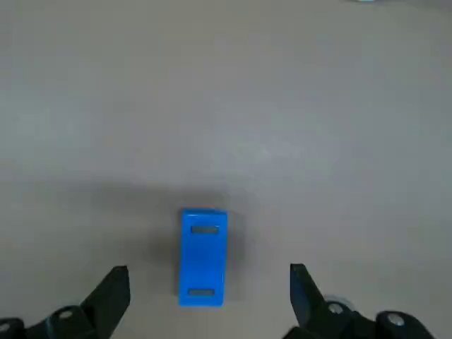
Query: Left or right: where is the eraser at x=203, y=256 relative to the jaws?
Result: I'm going with left.
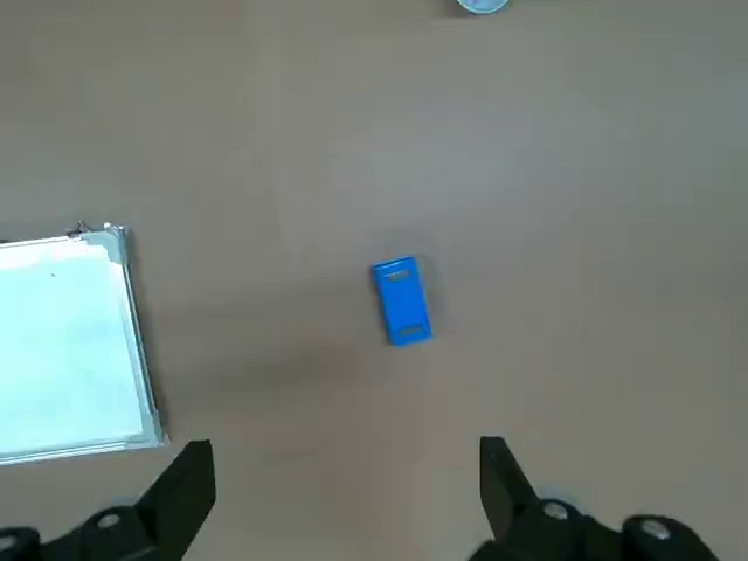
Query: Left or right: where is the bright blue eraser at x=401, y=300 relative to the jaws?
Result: I'm going with right.
